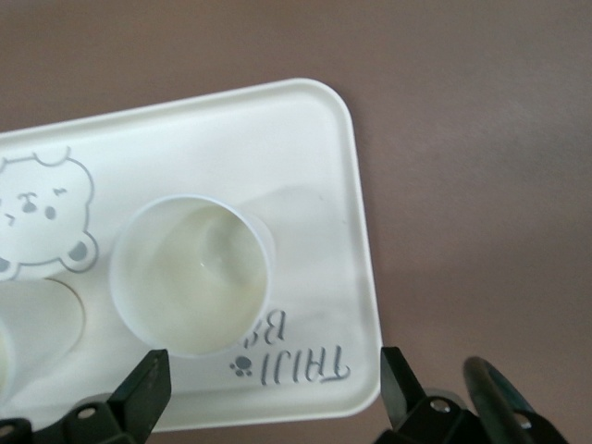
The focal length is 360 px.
How far is the cup at (191, 264) beyond where the jaws currently end, along the gripper axis? Answer in a sentence.
Moving straight along its axis, the tool tip reaches the level of the cup at (191, 264) after 81 mm.
Is the cup at (191, 264) leftward or rightward of the gripper? Answer in a sentence.
Relative to the gripper, the cup at (191, 264) is on the left.
In your own frame, how far and which ways do you need to move to touch the tray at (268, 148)? Answer in a sentence.
The TCP reaches the tray after a tool-frame translation of 8 mm left, 100 mm up and 84 mm forward.
